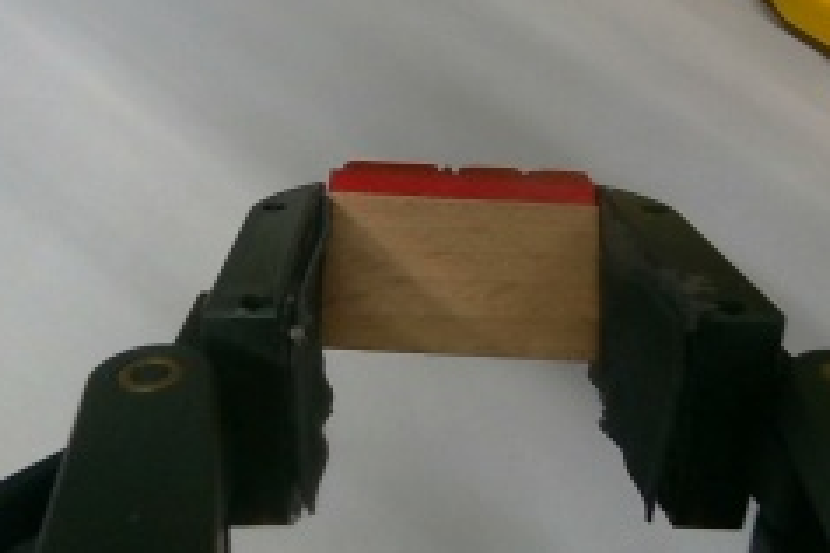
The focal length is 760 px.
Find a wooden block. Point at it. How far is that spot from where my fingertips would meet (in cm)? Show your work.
Where the fingertips would meet: pixel (440, 253), depth ≈ 11.2 cm
Wooden block: pixel (460, 274), depth ≈ 8.6 cm
Ahead = object depth - fingertip depth = 8.6 - 11.2 = -2.6 cm
Right of the fingertips ≈ 0.0 cm
Down from the fingertips ≈ 0.1 cm
Distance = √(ahead² + right² + down²) = √((-2.6)² + 0.0² + 0.1²) = 2.6 cm
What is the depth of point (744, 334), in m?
0.064
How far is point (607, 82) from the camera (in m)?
0.221
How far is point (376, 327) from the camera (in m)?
0.089
